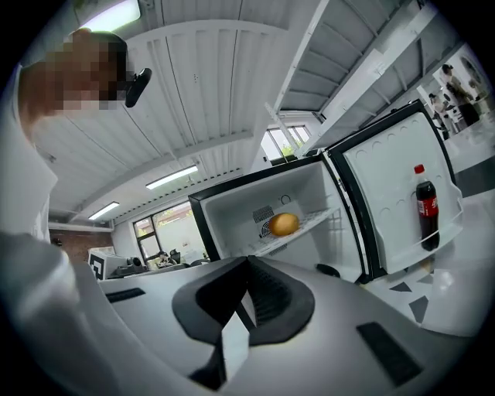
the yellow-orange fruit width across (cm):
8.2
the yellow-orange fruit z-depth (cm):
28.4
